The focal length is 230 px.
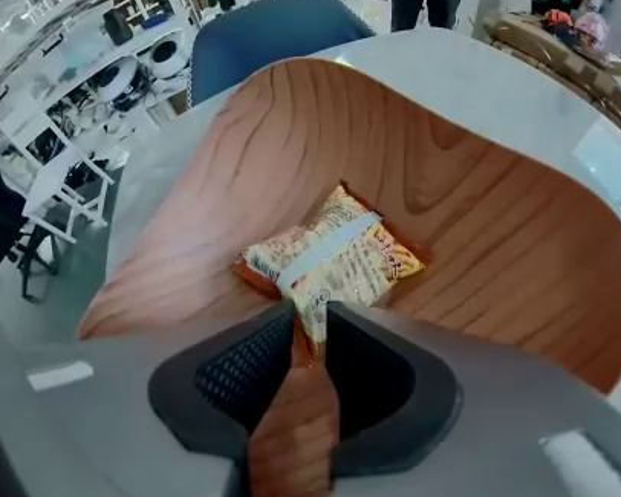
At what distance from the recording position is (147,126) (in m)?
1.38

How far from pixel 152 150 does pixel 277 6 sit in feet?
1.05

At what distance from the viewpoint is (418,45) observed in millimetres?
263

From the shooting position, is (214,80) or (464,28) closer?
(214,80)

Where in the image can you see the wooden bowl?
(519, 220)

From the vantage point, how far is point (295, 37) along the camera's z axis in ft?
0.94

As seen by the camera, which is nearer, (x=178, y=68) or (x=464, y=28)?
(x=178, y=68)

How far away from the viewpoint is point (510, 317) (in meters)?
0.14

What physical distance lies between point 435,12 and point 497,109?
112.6 cm

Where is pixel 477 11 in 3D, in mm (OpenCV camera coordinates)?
(1785, -2315, 1247)

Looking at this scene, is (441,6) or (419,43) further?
(441,6)

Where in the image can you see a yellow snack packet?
(325,256)

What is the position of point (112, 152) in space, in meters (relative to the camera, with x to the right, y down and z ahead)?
(-1.672, -0.705, 1.472)

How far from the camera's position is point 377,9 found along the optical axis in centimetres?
231.0

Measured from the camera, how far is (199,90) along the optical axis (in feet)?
0.98

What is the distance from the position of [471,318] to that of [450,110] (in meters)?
0.21

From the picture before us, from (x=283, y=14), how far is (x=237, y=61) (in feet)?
0.39

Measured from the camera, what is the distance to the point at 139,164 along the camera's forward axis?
26.9cm

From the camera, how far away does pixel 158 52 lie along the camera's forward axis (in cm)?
91.9
